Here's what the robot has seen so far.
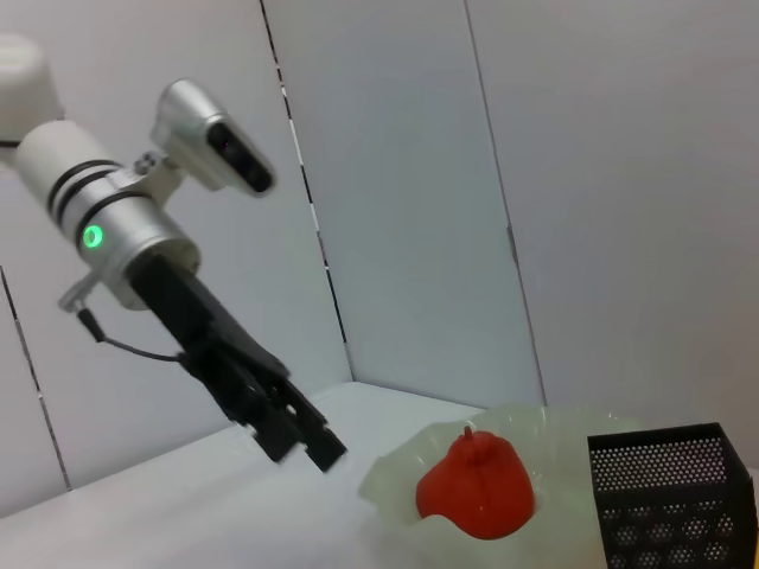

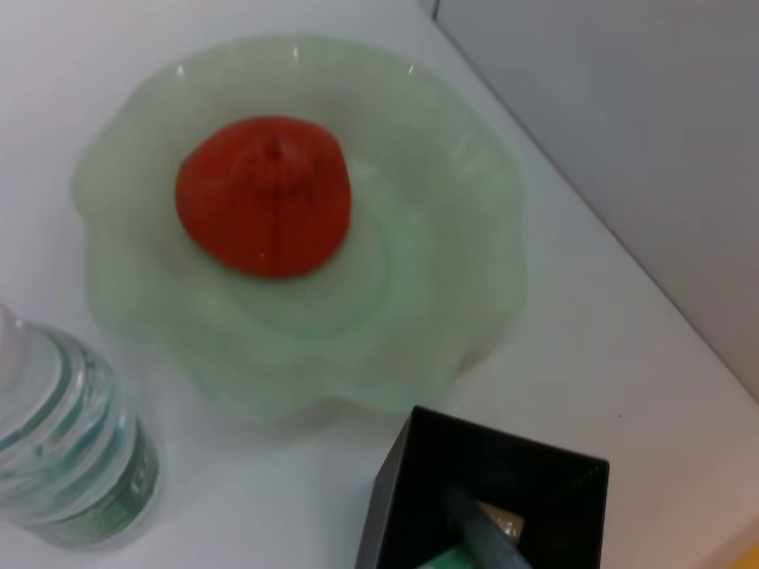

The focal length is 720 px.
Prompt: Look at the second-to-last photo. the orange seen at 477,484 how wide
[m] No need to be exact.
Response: about 0.08 m

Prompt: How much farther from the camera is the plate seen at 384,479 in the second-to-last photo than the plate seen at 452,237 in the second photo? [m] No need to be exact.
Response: 0.17 m

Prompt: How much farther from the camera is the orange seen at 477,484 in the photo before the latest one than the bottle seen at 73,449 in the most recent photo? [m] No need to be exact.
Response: 0.31 m

